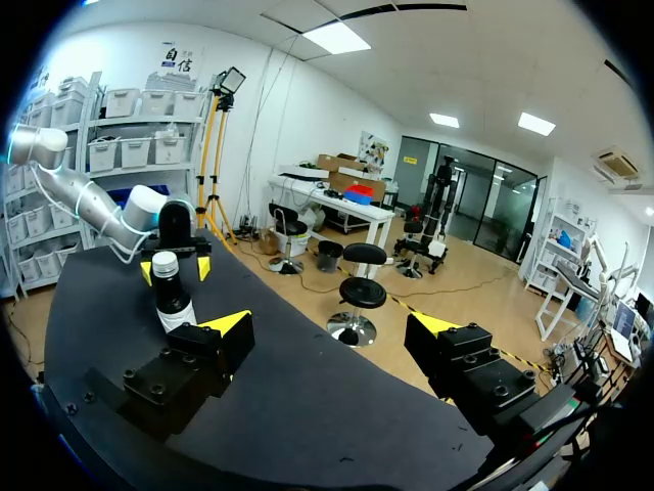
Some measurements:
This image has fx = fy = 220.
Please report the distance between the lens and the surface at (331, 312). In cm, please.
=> 152.7 centimeters
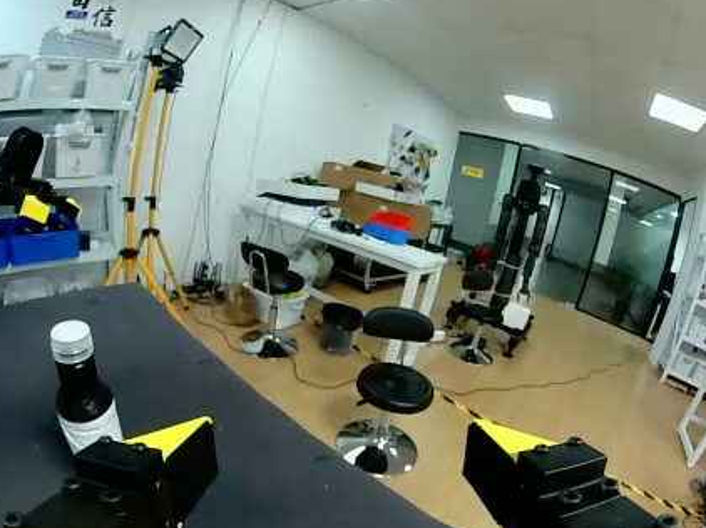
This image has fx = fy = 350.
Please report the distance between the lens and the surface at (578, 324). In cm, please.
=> 313.1 centimeters
